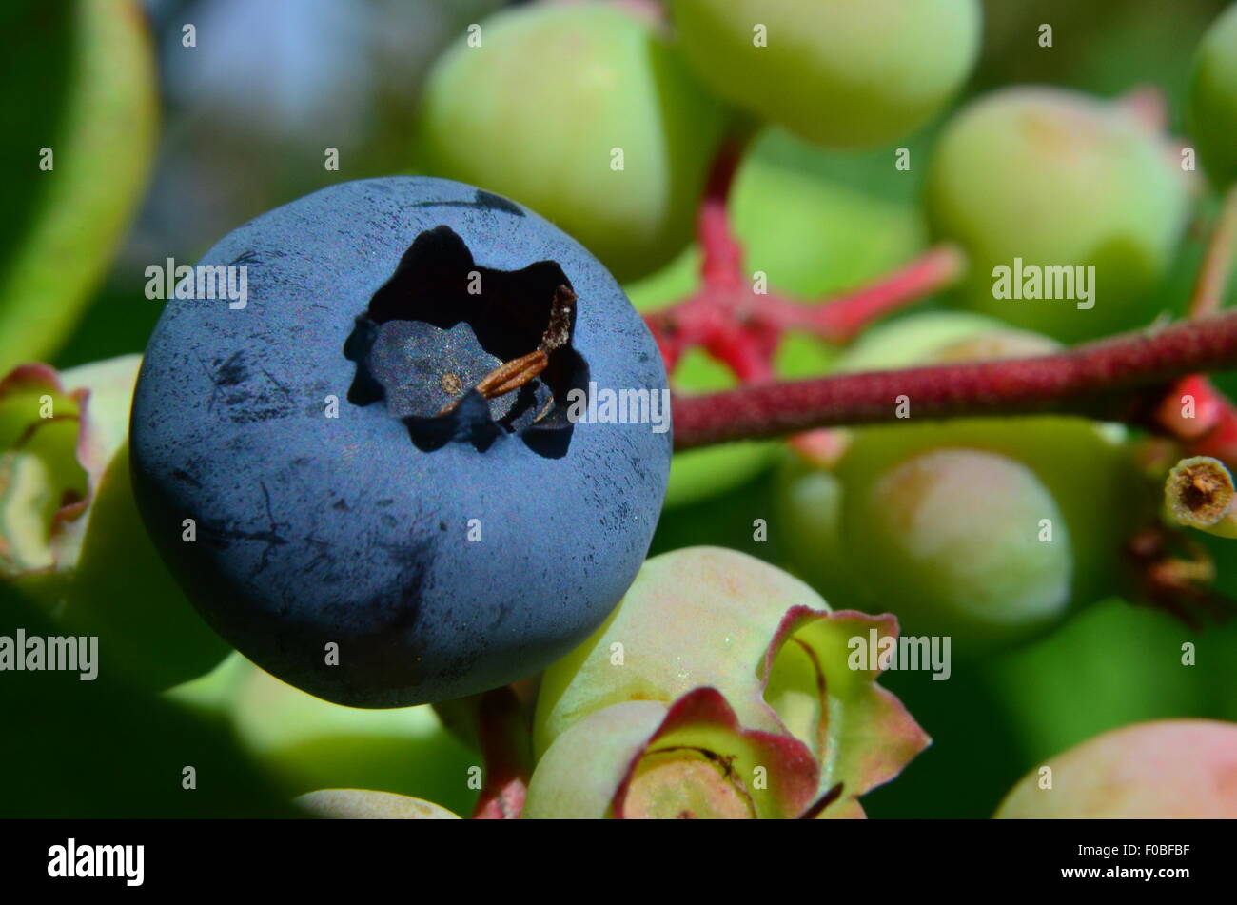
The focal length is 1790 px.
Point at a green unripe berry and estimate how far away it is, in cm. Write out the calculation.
Position in the image: (1058, 210)
Edges: (959, 114), (1157, 306)
Size in pixels = sqrt((1157 - 959)^2 + (306 - 114)^2) = 276 px
Physical size: about 1.2 cm
Depth = focal length * physical size / size in pixels = 1790 * 1.2 / 276 = 7.8 cm
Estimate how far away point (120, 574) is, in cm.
5.6
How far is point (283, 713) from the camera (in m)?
0.06
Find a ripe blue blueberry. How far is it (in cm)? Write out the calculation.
Position in the image: (399, 442)
Edges: (184, 586), (625, 297)
Size in pixels = sqrt((625 - 184)^2 + (586 - 297)^2) = 527 px
Physical size: about 1.4 cm
Depth = focal length * physical size / size in pixels = 1790 * 1.4 / 527 = 4.8 cm
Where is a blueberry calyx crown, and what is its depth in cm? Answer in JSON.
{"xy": [470, 349], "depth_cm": 5.1}
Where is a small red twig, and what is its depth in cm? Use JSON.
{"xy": [502, 755], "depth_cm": 5.4}
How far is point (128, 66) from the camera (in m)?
0.07
